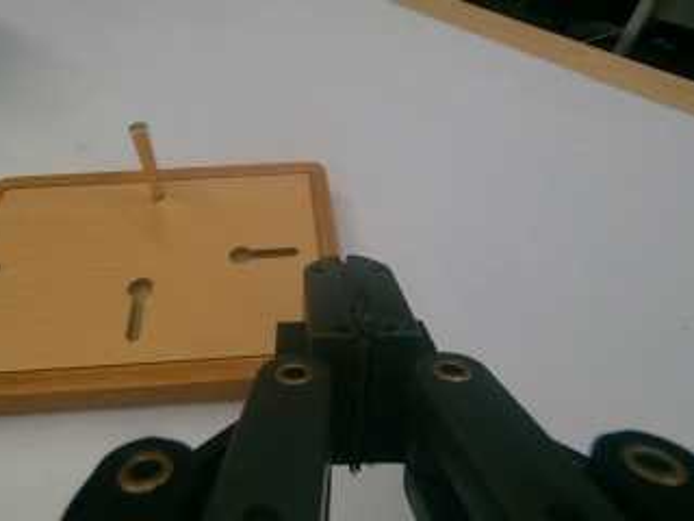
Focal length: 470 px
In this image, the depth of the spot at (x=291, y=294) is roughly 0.20 m.
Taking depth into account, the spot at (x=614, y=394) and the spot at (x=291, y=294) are 0.14 m apart.
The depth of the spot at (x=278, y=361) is 0.07 m.
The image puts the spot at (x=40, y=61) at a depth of 0.34 m.
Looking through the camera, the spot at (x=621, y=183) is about 0.30 m away.
